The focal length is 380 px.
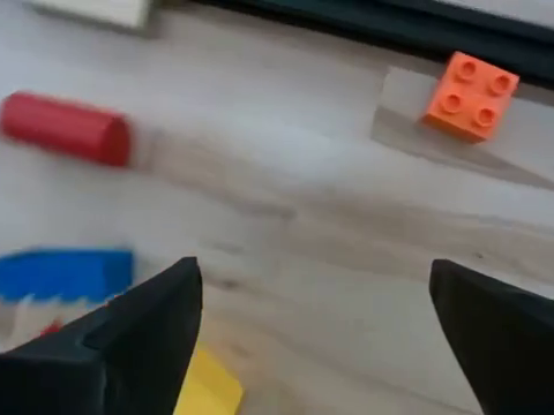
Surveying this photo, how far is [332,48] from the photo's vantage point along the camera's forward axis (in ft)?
0.652

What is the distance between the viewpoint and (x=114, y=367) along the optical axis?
2.52 inches

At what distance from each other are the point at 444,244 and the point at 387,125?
70mm

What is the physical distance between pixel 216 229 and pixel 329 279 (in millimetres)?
69

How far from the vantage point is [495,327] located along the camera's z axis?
7.9cm

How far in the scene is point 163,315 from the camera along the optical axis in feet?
0.268

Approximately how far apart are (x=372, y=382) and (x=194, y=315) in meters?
0.146

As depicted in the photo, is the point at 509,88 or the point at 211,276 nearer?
the point at 509,88

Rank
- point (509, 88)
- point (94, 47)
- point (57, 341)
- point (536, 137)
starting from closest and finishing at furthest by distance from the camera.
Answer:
1. point (57, 341)
2. point (509, 88)
3. point (536, 137)
4. point (94, 47)

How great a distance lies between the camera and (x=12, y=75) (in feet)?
0.742

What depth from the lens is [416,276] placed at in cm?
19.9

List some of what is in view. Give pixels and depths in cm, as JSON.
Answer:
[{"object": "orange square brick", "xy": [472, 93], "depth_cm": 17.2}]

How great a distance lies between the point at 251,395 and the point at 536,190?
19.1 centimetres

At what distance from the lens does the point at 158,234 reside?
0.718 ft

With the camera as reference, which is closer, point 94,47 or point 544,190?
point 544,190

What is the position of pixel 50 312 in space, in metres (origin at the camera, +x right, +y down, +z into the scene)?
(-0.139, 0.065, 0.231)

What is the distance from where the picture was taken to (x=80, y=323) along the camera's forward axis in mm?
69

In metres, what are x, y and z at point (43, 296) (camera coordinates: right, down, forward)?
(-0.120, 0.046, 0.195)
